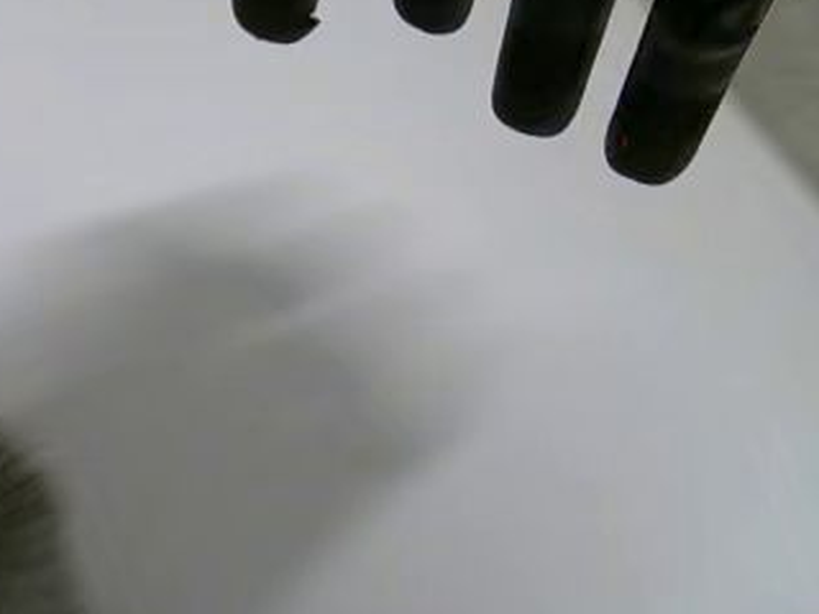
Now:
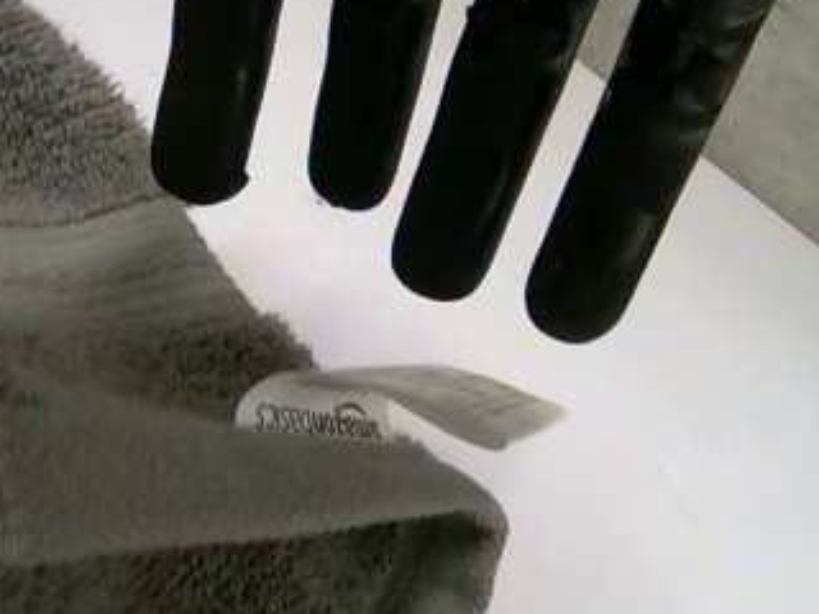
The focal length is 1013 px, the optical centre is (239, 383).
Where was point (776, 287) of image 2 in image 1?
out of view
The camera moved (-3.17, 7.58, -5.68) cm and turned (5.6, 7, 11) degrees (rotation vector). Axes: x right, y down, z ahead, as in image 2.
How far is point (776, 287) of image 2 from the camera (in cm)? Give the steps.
Match in image 1: out of view, so can't triangulate
Estimated depth ≈ 49.6 cm
